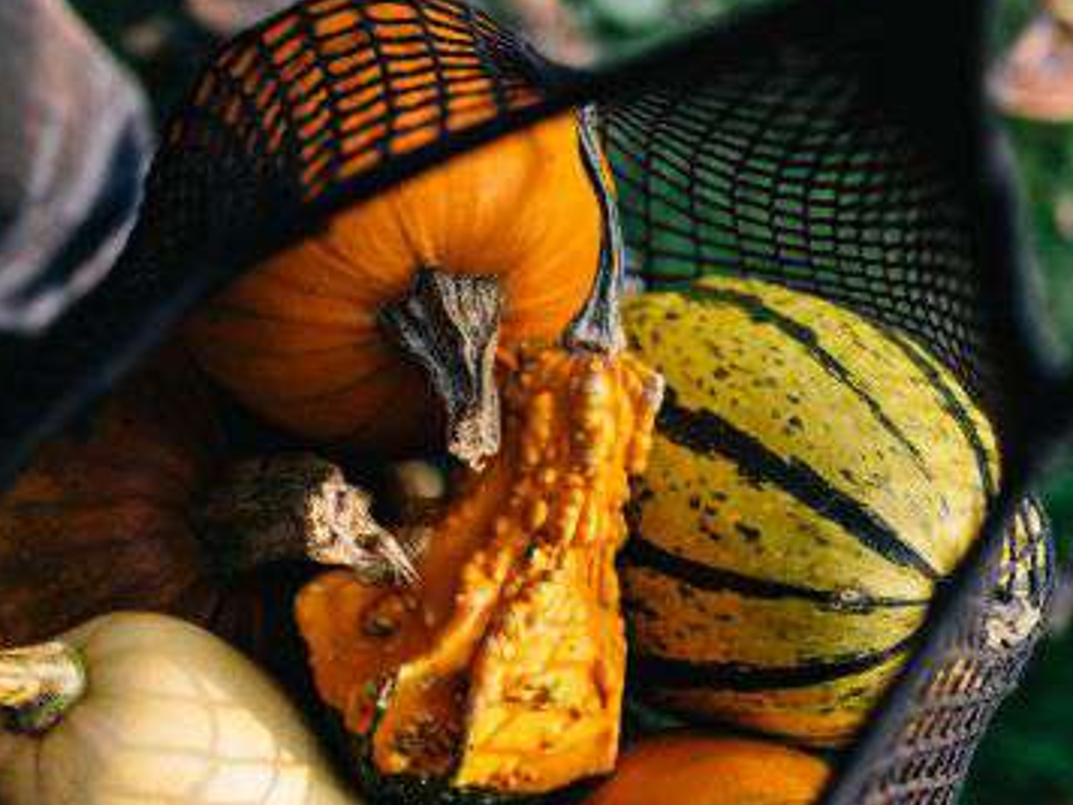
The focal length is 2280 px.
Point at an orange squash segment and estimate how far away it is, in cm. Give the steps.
Pixel: (501, 601)
Edges: (411, 788), (622, 354)
Size in pixels = sqrt((622 - 411)^2 + (788 - 354)^2) = 483 px
True size: about 13.7 cm
Distance from the camera = focal length * true size / size in pixels = 2280 * 13.7 / 483 = 64.7 cm
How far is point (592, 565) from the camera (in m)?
0.652
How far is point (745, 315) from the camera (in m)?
0.673
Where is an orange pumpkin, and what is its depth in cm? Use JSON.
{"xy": [152, 526], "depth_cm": 70.7}
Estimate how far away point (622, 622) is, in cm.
67.2
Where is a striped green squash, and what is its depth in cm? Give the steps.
Pixel: (791, 508)
Edges: (773, 731), (809, 296)
Size in pixels = sqrt((809 - 773)^2 + (731 - 296)^2) = 436 px
True size: about 12.4 cm
Distance from the camera = focal length * true size / size in pixels = 2280 * 12.4 / 436 = 64.8 cm
